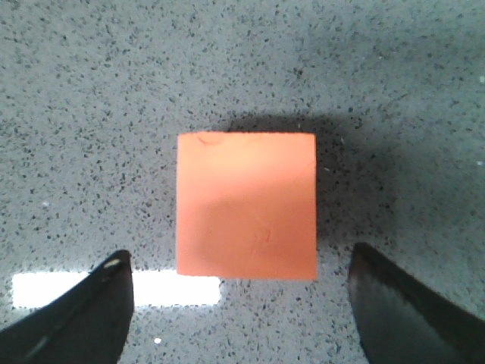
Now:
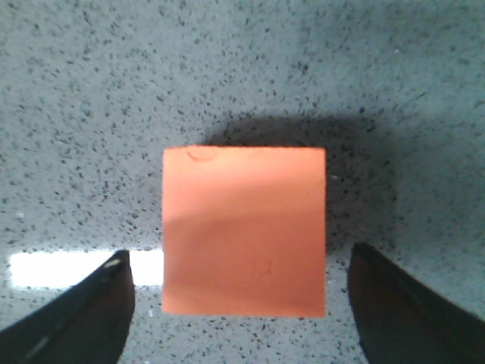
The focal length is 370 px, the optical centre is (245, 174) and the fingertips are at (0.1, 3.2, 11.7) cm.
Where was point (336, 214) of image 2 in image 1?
[329, 203]
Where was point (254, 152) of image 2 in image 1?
[254, 137]
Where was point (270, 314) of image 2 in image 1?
[269, 275]
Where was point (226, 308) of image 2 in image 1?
[231, 270]
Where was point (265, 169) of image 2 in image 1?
[262, 149]
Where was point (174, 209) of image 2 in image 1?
[186, 187]
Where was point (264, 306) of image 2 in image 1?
[264, 269]
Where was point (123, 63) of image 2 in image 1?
[140, 69]
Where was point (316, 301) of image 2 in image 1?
[307, 264]
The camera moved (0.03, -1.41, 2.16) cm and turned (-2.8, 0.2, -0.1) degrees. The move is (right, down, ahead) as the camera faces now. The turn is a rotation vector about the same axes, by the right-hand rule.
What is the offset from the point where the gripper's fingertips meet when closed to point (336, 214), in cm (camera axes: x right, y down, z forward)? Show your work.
Match in image 1: (329, 203)
Lens distortion: small
Corrected for the turn = (329, 203) rotated by (2.8, -0.2, 0.1) degrees = (327, 185)
Shift in y = 185 - 214 = -29 px
Pixels from centre = 185 - 174 = 11 px
Depth = (focal length × move down - pixels from centre × move ahead) / shift = (370 × (-1.41) - 11 × 2.16) / (-29) = (-521.7 - 23.76) / (-29) = -545.46 / (-29) = 18.8 cm
Right of the camera = (x - centre x) × depth / focal length = (336 - 245) × 18.8 / 370 = 4.6 cm
Down from the camera = (y - centre y) × depth / focal length = (214 - 174) × 18.8 / 370 = 2.0 cm
From the fingertips = (right, down, depth) - fingertips = (4.6, 2.0, 18.8) - (0.1, 3.2, 11.7) = (4.5, -1.2, 7.1) cm
If I closed now, would that point be between the fingertips? no
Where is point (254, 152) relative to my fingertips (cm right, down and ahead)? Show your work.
Match in image 1: (254, 137)
Lens distortion: small
Corrected for the turn = (254, 137) rotated by (2.8, -0.2, 0.1) degrees = (253, 119)
Shift in y = 119 - 152 = -33 px
Pixels from centre = 119 - 174 = -55 px
Depth = (focal length × move down - pixels from centre × move ahead) / shift = (370 × (-1.41) - (-55) × 2.16) / (-33) = (-521.7 - (-118.8)) / (-33) = -402.9 / (-33) = 12.2 cm
Right of the camera = (x - centre x) × depth / focal length = (254 - 245) × 12.2 / 370 = 0.3 cm
Down from the camera = (y - centre y) × depth / focal length = (152 - 174) × 12.2 / 370 = -0.7 cm
From the fingertips = (right, down, depth) - fingertips = (0.3, -0.7, 12.2) - (0.1, 3.2, 11.7) = (0.2, -3.9, 0.5) cm
If I closed now, would that point be between the fingertips? no
